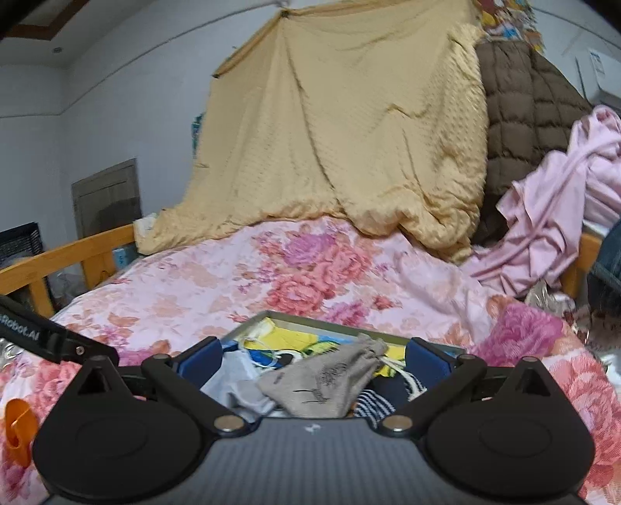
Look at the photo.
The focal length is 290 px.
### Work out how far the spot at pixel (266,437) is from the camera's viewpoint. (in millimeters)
around 51 millimeters

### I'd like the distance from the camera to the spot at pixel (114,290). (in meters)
around 0.495 meters

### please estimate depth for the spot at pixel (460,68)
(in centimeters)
around 56.7 centimeters

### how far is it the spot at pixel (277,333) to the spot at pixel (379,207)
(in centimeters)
around 38.8 centimeters

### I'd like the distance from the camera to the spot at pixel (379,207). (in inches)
around 26.6 inches

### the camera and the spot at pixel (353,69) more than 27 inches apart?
yep

